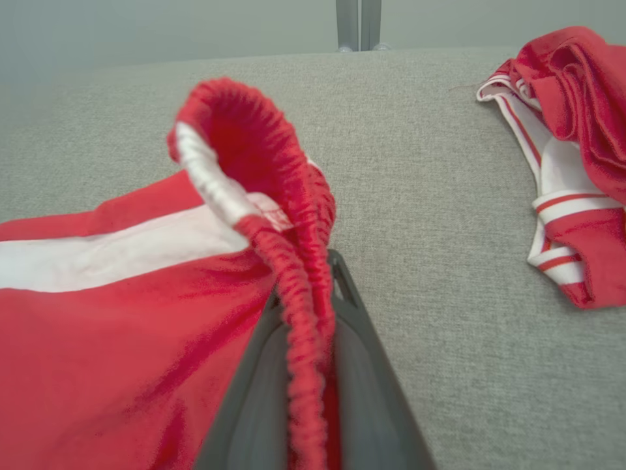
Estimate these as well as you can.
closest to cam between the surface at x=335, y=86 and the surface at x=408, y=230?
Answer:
surface at x=408, y=230
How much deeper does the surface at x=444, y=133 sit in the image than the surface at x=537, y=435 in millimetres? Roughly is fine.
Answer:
94
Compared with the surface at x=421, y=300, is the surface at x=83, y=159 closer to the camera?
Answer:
Nope.
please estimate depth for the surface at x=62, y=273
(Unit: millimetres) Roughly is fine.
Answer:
163
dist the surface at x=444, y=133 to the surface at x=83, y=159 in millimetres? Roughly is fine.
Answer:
265
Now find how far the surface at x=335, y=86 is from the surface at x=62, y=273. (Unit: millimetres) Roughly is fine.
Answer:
230
